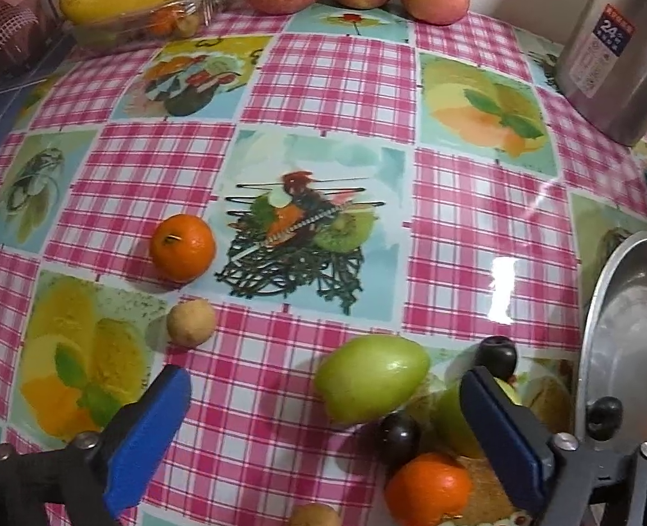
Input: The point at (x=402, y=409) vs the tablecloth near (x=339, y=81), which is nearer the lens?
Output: point at (x=402, y=409)
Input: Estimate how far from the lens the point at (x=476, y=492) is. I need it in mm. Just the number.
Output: 143
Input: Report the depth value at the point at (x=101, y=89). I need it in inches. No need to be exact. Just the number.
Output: 10
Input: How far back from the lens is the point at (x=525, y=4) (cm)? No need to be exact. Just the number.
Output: 27
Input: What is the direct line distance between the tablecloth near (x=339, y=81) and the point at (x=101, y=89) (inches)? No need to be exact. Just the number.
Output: 9
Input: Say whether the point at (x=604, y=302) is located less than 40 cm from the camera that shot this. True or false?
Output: true
